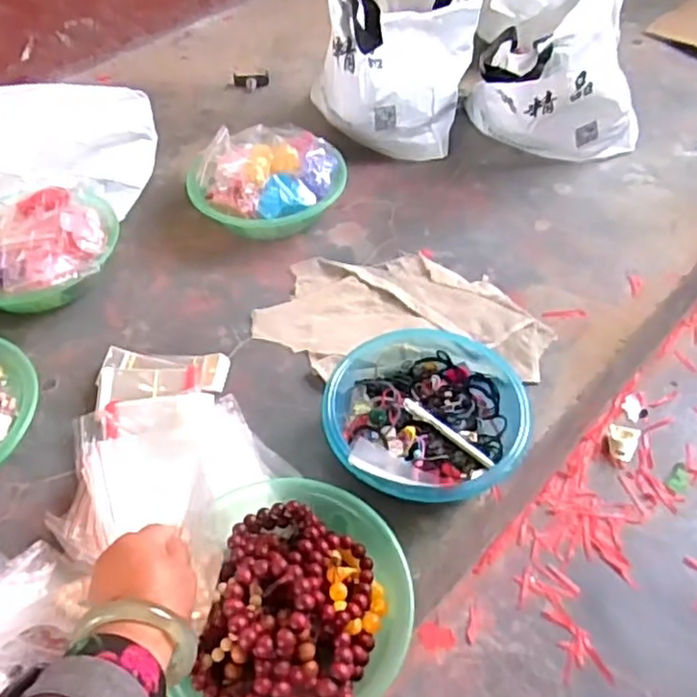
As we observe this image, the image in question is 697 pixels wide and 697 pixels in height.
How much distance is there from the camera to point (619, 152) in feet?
3.984

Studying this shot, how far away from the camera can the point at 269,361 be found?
88.7 cm

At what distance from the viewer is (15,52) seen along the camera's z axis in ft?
4.233

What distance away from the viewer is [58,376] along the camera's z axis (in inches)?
34.46

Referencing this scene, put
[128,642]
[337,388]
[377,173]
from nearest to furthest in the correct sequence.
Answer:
[128,642] < [337,388] < [377,173]

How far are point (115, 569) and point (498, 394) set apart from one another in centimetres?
49.2

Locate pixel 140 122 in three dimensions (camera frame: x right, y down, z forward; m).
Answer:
(-0.367, -0.399, 1.199)

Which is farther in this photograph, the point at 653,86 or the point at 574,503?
the point at 653,86

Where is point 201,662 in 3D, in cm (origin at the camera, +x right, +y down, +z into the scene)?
(-13.0, 27.7, 59.8)

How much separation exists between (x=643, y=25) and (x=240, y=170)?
1087 millimetres

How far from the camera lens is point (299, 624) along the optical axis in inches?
22.75

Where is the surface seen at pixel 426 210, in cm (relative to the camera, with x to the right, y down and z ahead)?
(12.7, -22.4, 110.5)

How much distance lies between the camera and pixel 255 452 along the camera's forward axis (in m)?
0.767

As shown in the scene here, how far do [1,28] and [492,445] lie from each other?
1.167 meters

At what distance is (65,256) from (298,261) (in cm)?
31.8

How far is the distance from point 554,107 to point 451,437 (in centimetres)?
62.1

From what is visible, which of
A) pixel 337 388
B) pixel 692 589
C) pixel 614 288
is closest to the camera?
pixel 337 388

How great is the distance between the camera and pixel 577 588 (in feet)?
2.894

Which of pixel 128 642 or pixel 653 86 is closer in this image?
pixel 128 642

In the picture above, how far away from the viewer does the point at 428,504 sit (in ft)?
2.458

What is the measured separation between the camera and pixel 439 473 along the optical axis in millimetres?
741

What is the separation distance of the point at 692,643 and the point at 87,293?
0.916 meters

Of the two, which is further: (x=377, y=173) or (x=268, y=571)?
(x=377, y=173)
